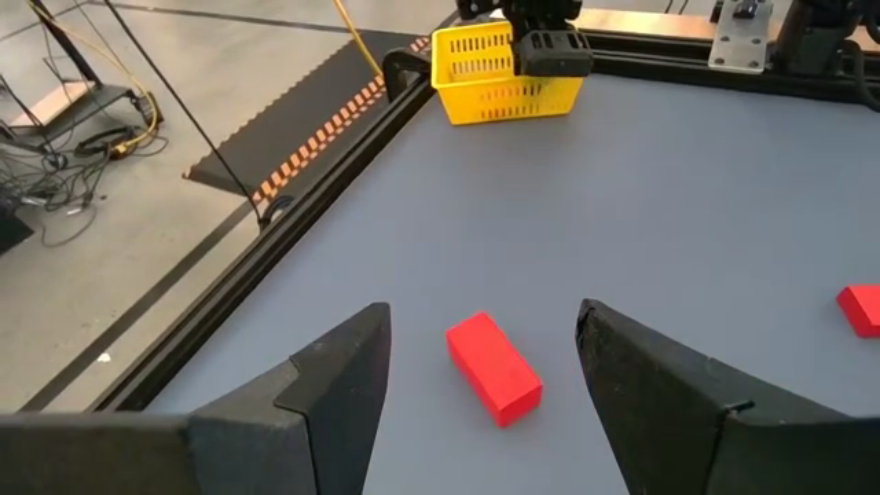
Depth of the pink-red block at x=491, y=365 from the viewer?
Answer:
It's about 26 centimetres away.
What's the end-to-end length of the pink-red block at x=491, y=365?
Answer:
About 7 centimetres.
